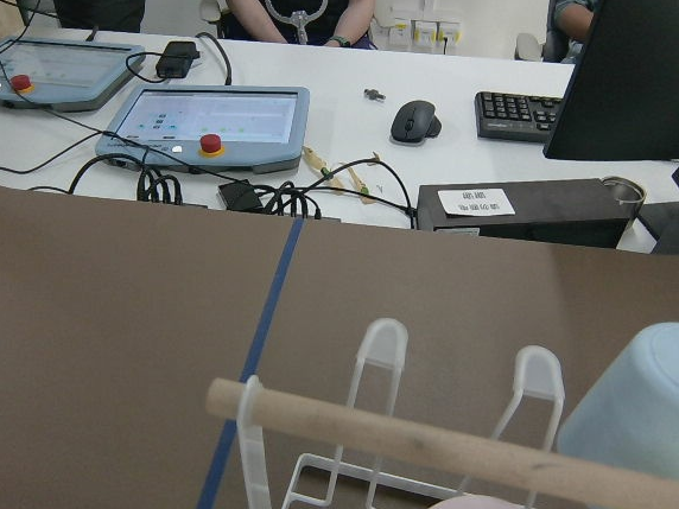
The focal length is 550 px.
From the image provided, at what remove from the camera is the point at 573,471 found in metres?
0.186

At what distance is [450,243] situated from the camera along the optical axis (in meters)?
0.527

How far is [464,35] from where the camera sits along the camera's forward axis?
2.278 meters

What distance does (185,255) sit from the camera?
51.0cm

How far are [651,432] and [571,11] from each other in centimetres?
148.3

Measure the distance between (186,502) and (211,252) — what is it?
23.1 cm

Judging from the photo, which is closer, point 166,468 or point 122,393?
point 166,468

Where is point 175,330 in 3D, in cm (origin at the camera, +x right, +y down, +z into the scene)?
(-13.3, 6.1, 44.6)

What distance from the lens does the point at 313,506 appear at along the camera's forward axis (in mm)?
340

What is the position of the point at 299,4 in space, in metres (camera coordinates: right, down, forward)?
(-0.115, -0.726, 1.575)

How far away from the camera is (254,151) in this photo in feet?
2.543

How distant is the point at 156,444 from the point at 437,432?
0.248m

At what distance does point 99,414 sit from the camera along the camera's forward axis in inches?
15.33

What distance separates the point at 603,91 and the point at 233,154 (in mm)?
470

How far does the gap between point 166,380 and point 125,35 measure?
98.0cm

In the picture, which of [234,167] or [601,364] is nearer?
[601,364]

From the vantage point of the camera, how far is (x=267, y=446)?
0.374m

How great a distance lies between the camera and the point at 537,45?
1470 millimetres

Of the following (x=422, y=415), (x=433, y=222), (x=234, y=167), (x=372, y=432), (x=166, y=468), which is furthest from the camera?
(x=234, y=167)

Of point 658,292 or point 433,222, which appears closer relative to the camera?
point 658,292

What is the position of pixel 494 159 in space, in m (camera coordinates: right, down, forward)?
(0.233, -0.143, 0.823)

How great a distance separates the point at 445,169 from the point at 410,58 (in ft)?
1.259

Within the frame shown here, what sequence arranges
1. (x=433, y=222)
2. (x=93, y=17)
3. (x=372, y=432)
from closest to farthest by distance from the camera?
(x=372, y=432), (x=433, y=222), (x=93, y=17)
